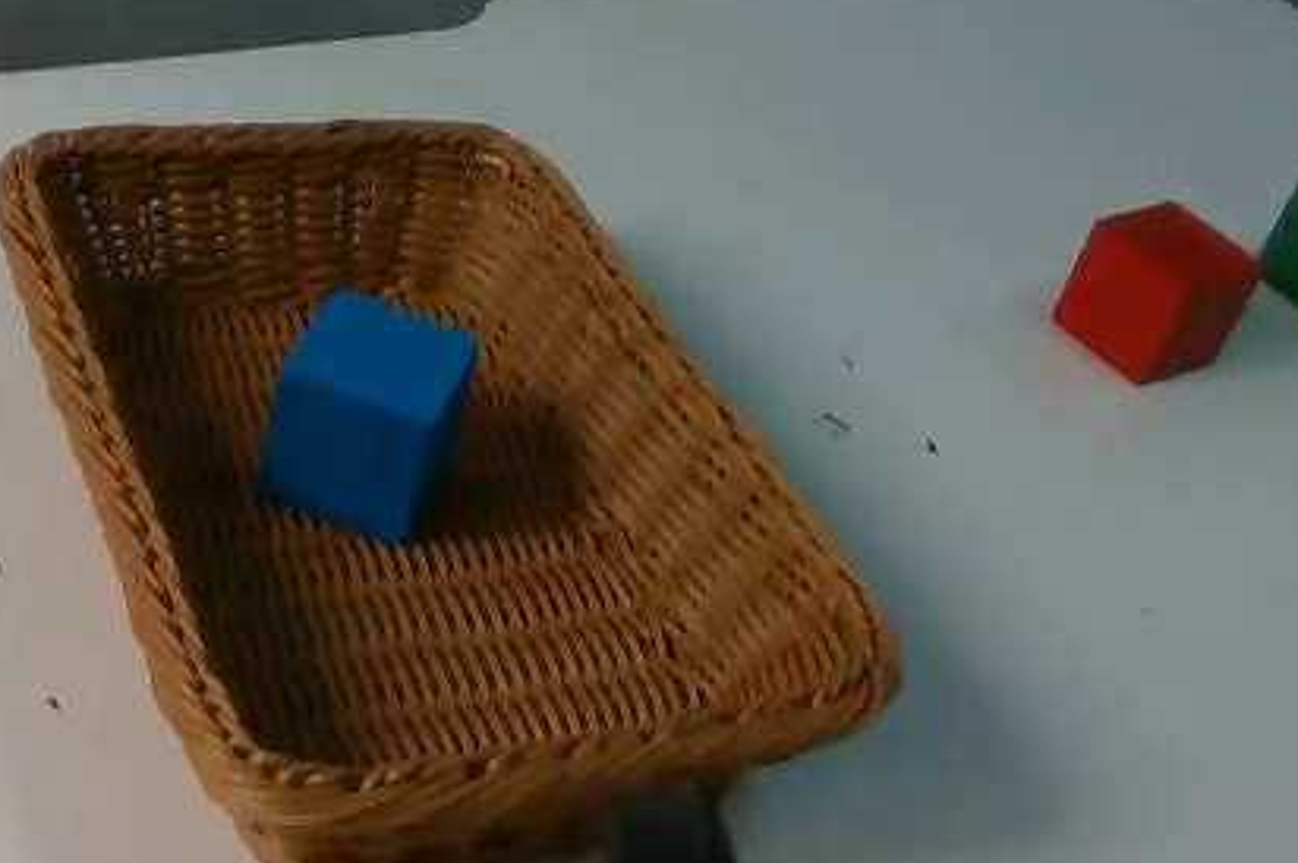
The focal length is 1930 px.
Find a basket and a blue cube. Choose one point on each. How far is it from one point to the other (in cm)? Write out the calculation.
Basket: at (426, 489), depth ≈ 58.1 cm
Blue cube: at (367, 407), depth ≈ 56.1 cm
Difference in the image plane ≈ 3.0 cm
Depth difference = 58.1 - 56.1 = 2.0 cm
Total distance = sqrt(difference in the image plane^2 + depth difference^2) = sqrt(3.0^2 + 2.0^2) = 3.6 cm
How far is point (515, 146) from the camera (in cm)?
69.2
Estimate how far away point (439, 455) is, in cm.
58.1
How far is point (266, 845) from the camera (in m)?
0.49
